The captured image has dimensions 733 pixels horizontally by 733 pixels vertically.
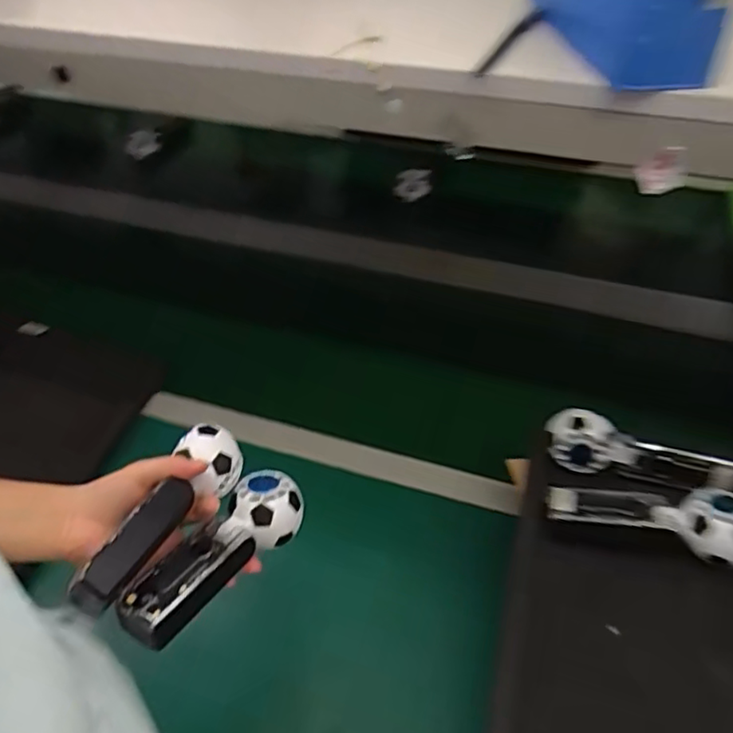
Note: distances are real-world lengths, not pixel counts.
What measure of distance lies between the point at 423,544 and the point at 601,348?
0.595m

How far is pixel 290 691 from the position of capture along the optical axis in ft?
2.035

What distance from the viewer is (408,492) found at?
814mm

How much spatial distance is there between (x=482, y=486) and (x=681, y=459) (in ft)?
0.752

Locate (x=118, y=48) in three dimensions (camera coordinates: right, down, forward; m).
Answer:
(-0.221, -0.283, 0.502)

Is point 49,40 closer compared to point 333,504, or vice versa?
point 49,40

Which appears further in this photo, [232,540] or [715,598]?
[715,598]

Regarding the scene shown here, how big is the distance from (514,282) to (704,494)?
22.86 inches

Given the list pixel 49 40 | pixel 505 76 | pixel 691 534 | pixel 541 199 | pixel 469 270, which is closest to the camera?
pixel 505 76

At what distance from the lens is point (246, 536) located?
51.6 centimetres

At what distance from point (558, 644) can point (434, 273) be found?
0.689m

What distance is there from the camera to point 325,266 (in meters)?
1.166

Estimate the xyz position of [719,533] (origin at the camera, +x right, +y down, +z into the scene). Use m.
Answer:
(0.306, 0.143, 0.589)

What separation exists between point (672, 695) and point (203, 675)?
1.329 ft

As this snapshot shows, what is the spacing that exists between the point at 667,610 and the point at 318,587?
32.3 centimetres

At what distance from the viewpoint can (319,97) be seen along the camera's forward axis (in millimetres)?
496

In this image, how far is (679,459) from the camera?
693 mm

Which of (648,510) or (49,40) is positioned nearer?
(49,40)

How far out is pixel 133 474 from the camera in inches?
19.80

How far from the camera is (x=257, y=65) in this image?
1.586 ft

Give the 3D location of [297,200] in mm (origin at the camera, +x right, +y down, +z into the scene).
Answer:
(-184, -437, 1566)

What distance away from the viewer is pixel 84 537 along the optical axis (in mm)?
477

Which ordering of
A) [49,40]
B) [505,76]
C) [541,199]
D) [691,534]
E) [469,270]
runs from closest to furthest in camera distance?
[505,76] → [49,40] → [691,534] → [469,270] → [541,199]
